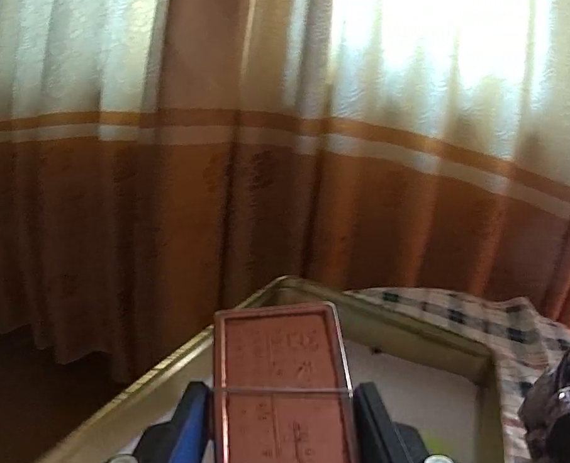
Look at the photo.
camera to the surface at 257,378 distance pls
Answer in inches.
4.3 inches
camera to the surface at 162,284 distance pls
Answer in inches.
28.2 inches
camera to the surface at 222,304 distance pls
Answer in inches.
32.6 inches
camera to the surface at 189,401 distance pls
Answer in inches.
3.9 inches
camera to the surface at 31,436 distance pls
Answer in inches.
29.3 inches
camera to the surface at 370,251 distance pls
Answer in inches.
29.0 inches
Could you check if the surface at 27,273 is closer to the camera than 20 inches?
no
